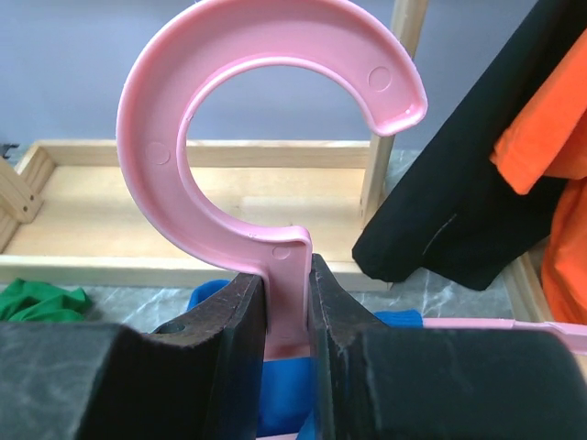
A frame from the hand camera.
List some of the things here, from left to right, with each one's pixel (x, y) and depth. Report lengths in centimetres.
green cloth: [21, 301], 40.5 cm
wooden clothes rack: [69, 214], 55.9 cm
black garment: [451, 214], 37.6 cm
orange garment: [548, 137], 23.9 cm

